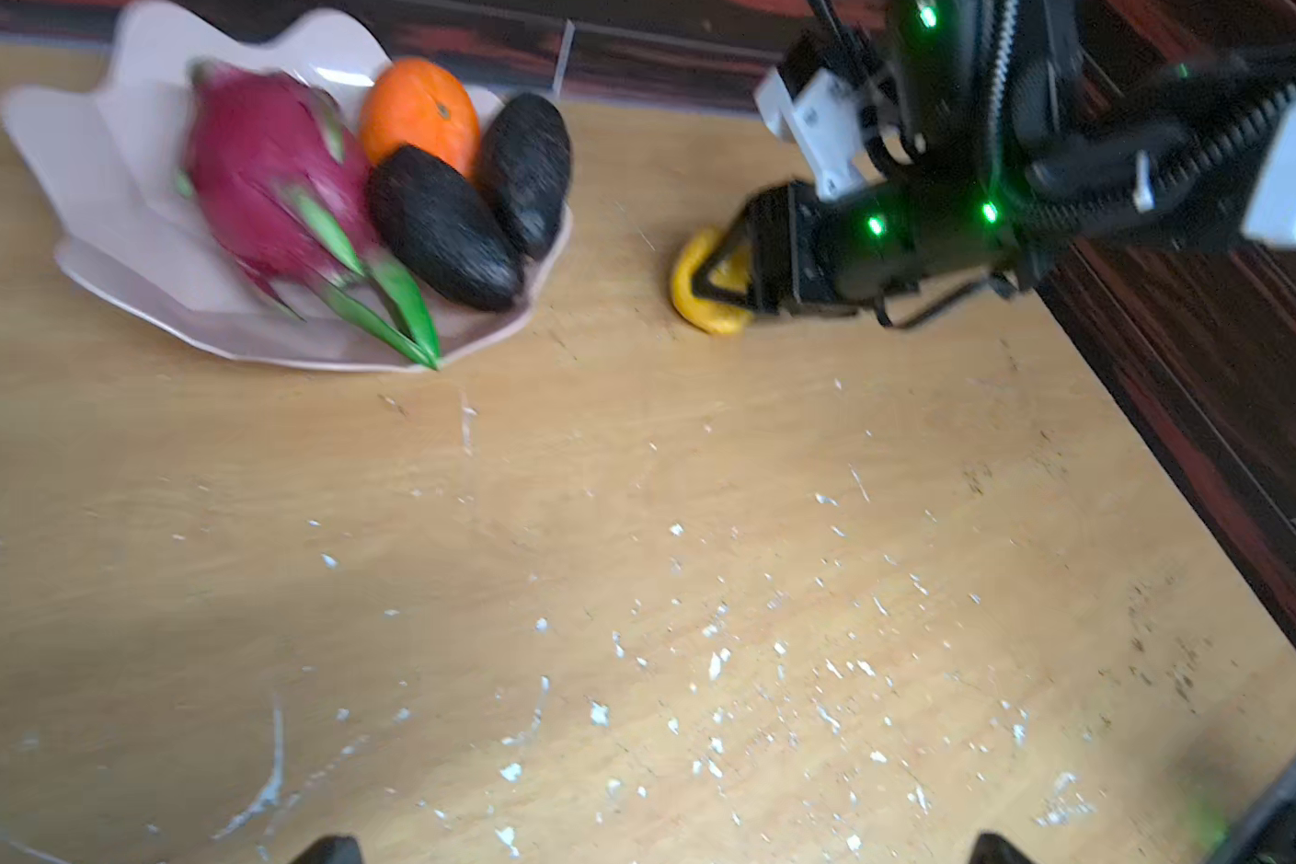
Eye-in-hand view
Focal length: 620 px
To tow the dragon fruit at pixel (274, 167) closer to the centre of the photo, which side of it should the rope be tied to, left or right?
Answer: right
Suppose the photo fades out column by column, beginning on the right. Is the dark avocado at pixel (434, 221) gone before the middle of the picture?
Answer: no
